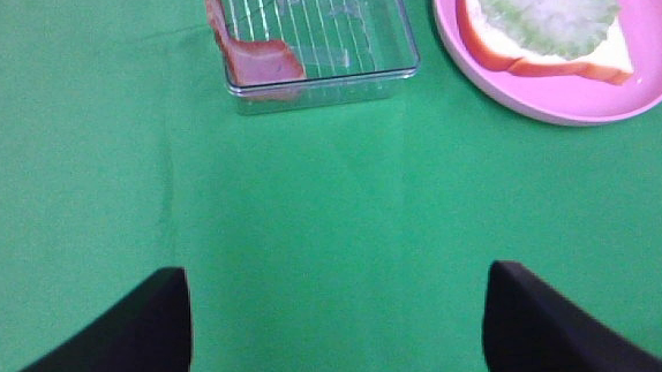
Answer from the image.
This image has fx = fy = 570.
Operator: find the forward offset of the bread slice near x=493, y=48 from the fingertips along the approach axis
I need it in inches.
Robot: 13.2 in or so.
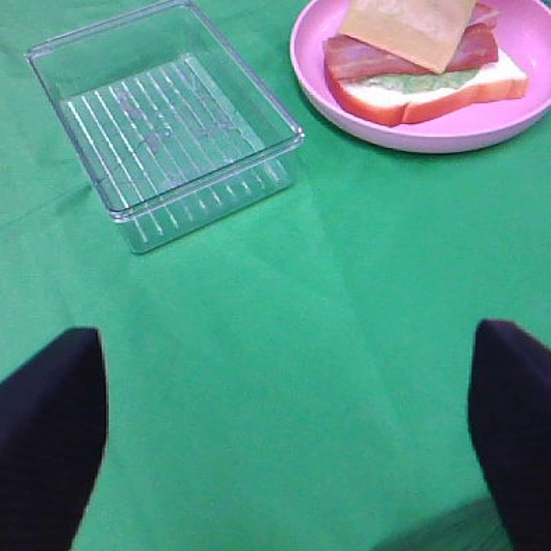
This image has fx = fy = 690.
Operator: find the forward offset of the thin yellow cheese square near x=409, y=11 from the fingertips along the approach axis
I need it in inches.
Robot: 16.7 in or so.
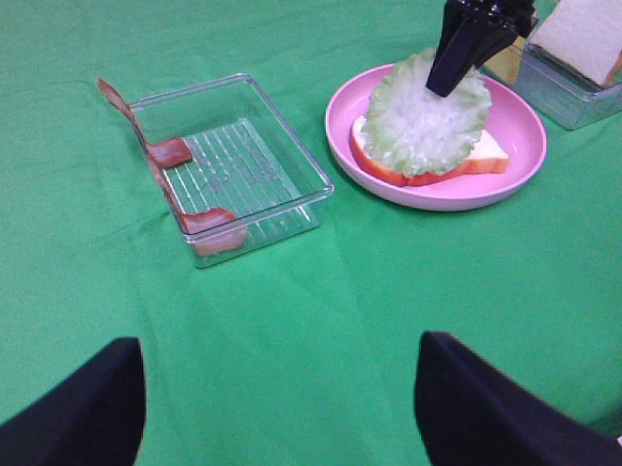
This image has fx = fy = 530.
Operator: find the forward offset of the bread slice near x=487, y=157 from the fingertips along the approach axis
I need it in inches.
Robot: 15.3 in or so.
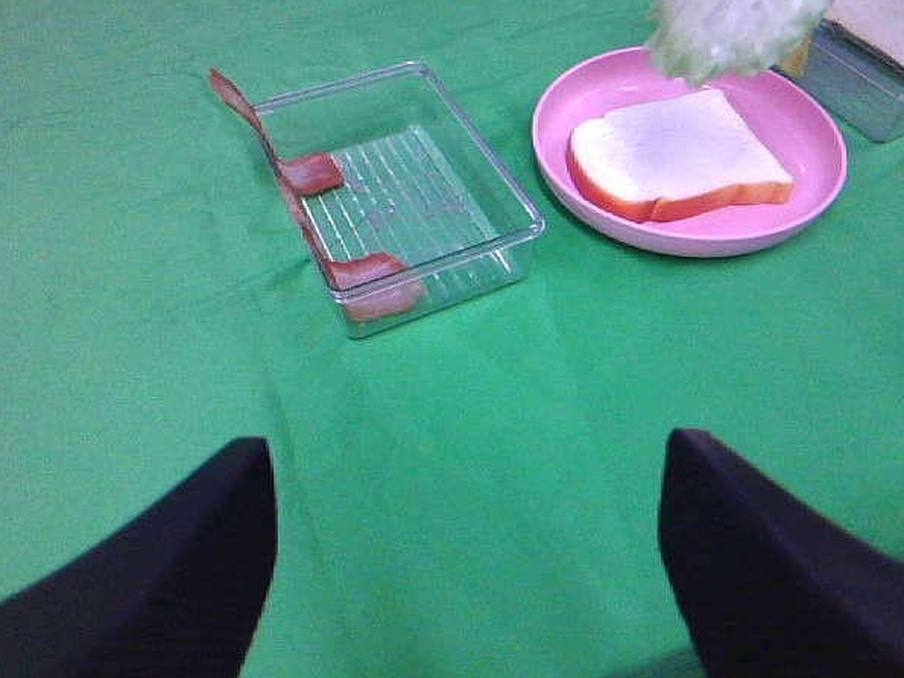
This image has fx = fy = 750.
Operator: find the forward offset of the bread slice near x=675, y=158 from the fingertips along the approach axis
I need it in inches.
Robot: 15.8 in or so.
